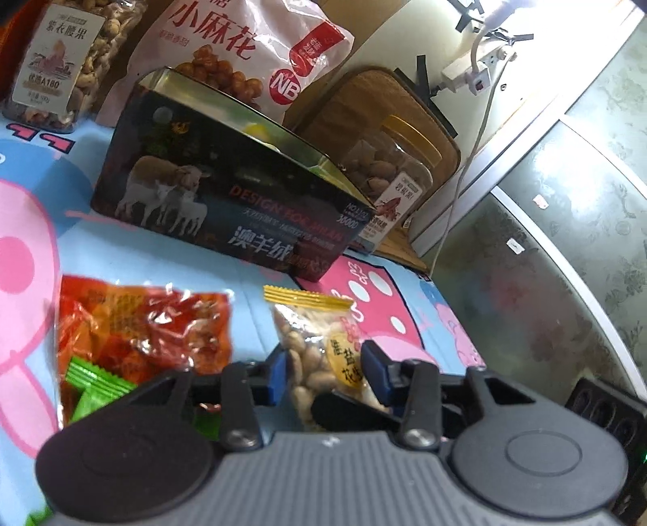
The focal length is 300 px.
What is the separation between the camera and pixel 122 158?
5.18 inches

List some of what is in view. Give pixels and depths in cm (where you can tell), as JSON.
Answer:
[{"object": "brown cushion", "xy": [364, 105], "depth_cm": 40.0}, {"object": "open dark tin box", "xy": [227, 198], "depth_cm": 18.0}, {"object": "small clear peanut packet", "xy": [319, 347]}, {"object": "red snack bag", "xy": [146, 328], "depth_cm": 11.4}, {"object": "cabinet", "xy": [566, 243], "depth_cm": 47.7}, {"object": "green wrapper", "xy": [94, 389], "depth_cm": 7.5}]

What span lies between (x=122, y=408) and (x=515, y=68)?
77.6 centimetres

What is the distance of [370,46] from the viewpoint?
340mm

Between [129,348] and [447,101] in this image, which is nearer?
[129,348]

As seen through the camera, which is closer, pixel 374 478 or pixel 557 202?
pixel 374 478

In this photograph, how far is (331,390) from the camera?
0.422 ft

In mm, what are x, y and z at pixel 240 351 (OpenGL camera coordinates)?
(-51, -41, -161)

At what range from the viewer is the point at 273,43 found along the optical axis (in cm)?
24.4

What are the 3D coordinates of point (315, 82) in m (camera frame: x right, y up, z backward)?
(-0.021, 0.268, -0.349)

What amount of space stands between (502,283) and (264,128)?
0.546 meters

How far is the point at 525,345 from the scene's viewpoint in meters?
0.511

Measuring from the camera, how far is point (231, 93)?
25.0 centimetres

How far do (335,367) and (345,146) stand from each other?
1.288 feet

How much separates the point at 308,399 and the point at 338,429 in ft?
0.063

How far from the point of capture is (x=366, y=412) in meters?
0.110

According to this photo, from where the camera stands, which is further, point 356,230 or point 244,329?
point 356,230

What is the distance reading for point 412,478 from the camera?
0.156 ft
